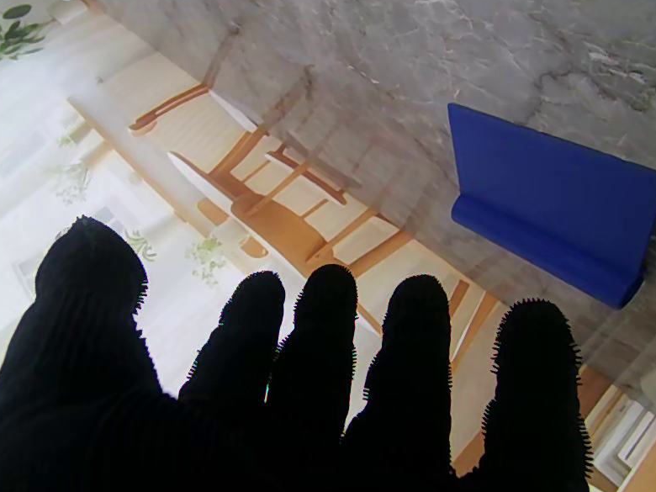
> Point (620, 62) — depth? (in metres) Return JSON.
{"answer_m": 0.171}
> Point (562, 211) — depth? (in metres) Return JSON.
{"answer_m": 0.262}
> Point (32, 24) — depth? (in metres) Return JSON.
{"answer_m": 0.838}
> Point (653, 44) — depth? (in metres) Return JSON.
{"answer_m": 0.156}
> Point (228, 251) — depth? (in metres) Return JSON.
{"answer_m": 0.573}
